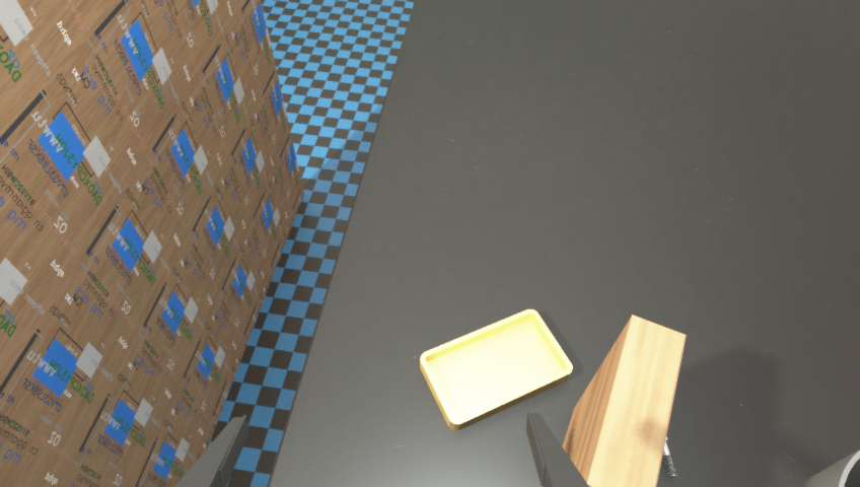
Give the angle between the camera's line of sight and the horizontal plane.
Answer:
About 53°.
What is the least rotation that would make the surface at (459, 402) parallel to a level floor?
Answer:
About 0°.
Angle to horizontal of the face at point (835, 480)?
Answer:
About 89°.
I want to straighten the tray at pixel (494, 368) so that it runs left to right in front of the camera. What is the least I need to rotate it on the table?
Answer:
About 25°.
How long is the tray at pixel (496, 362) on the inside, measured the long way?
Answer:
About 3 inches.
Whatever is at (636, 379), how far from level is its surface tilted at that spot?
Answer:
About 0°.
